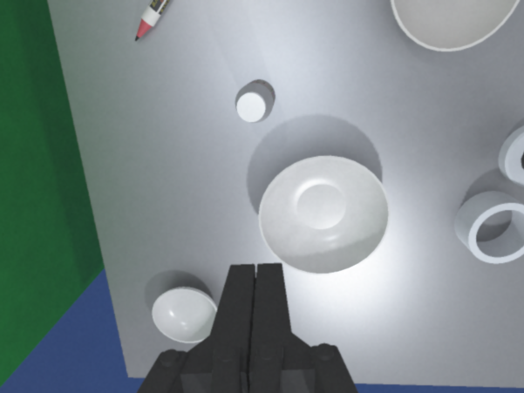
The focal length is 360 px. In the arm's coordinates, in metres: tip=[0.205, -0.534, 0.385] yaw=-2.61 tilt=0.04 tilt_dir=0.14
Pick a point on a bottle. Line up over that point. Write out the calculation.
Bottle: pixel (255, 101)
Spot straight below the gripper: (280, 118)
Gap right in the picture ≈ -0.022 m
Gap up in the picture ≈ 0.037 m
Picture right, in the arm's axes = (cos(yaw), sin(yaw)) = (cos(-2.61), sin(-2.61)) = (-0.862, -0.507)
Picture up, in the arm's axes = (-sin(yaw), cos(yaw)) = (0.507, -0.862)
Move = gap right * picture right + gap up * picture up = -0.022 * (-0.862, -0.507) + 0.037 * (0.507, -0.862) = (0.038, -0.021) m
Target = tip + move = (0.205, -0.534) + (0.038, -0.021) = (0.243, -0.555) m
Length of the move = sqrt(0.038^2 + (-0.021)^2) = 0.043 m
Lined up before moving (within 0.02 m)? 0.043 >= 0.02, so no
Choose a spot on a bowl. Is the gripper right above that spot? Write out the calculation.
Bowl: pixel (324, 215)
Spot straight below the gripper: (280, 118)
Gap right in the picture ≈ 0.064 m
Gap up in the picture ≈ -0.148 m
Picture right, in the arm's axes = (cos(yaw), sin(yaw)) = (cos(-2.61), sin(-2.61)) = (-0.862, -0.507)
Picture up, in the arm's axes = (-sin(yaw), cos(yaw)) = (0.507, -0.862)
Move = gap right * picture right + gap up * picture up = 0.064 * (-0.862, -0.507) + (-0.148) * (0.507, -0.862) = (-0.130, 0.095) m
Target = tip + move = (0.205, -0.534) + (-0.130, 0.095) = (0.075, -0.439) m
Length of the move = sqrt((-0.130)^2 + 0.095^2) = 0.161 m
Lined up (within 0.02 m)? 0.161 >= 0.02, so no
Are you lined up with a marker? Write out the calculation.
Marker: pixel (151, 16)
Spot straight below the gripper: (280, 118)
Gap right in the picture ≈ -0.154 m
Gap up in the picture ≈ 0.131 m
Picture right, in the arm's axes = (cos(yaw), sin(yaw)) = (cos(-2.61), sin(-2.61)) = (-0.862, -0.507)
Picture up, in the arm's axes = (-sin(yaw), cos(yaw)) = (0.507, -0.862)
Move = gap right * picture right + gap up * picture up = -0.154 * (-0.862, -0.507) + 0.131 * (0.507, -0.862) = (0.199, -0.035) m
Target = tip + move = (0.205, -0.534) + (0.199, -0.035) = (0.404, -0.569) m
Length of the move = sqrt(0.199^2 + (-0.035)^2) = 0.202 m
Lined up (within 0.02 m)? 0.202 >= 0.02, so no
